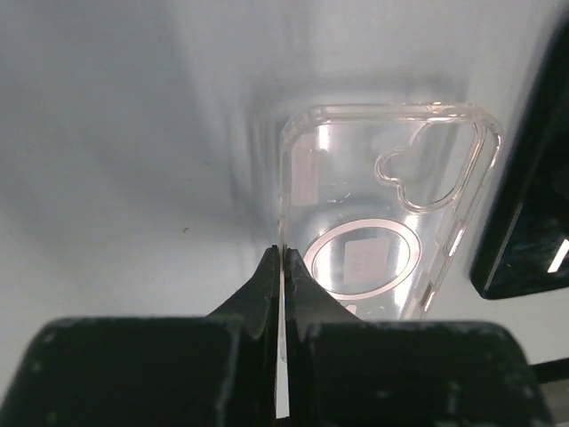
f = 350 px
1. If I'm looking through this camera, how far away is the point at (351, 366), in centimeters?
3.1
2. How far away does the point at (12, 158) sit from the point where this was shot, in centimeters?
11.8
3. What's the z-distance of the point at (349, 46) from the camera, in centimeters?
11.2
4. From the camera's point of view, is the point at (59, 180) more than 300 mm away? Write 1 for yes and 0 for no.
0
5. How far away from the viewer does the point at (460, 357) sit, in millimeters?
32
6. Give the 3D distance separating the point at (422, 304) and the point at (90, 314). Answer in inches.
7.1
